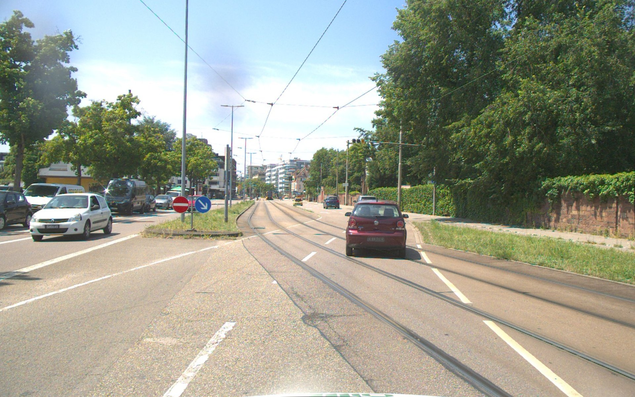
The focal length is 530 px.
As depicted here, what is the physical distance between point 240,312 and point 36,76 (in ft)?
86.8

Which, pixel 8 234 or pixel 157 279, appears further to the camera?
pixel 8 234

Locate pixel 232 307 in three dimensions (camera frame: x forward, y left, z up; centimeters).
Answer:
(718, 122, -144)

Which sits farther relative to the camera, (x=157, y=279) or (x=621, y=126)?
(x=621, y=126)

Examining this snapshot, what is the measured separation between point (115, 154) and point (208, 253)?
3498cm

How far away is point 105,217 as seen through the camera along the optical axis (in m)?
18.6

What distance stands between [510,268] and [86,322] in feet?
29.7

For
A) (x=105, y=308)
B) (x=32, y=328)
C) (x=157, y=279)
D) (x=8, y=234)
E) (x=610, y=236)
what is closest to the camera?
(x=32, y=328)

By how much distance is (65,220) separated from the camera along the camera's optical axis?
16794 mm

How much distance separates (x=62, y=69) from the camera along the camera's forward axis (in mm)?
28702

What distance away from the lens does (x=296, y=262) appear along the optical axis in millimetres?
12445

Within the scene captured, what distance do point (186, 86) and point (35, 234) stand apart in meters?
8.01

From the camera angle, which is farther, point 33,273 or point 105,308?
point 33,273

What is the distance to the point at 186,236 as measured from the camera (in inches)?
724

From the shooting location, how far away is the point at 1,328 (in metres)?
5.80

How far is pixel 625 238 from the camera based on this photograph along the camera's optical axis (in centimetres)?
2048

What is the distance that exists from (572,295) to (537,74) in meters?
23.8

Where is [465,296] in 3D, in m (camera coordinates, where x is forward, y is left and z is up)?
(8.44, -2.26, -1.52)

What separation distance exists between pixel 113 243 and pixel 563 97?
2232 cm

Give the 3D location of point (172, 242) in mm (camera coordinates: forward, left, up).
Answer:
(16577, 4658, -1400)

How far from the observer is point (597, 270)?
10919 mm

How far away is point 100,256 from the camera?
12554 millimetres

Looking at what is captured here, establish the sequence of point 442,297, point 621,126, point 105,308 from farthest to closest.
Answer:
point 621,126
point 442,297
point 105,308
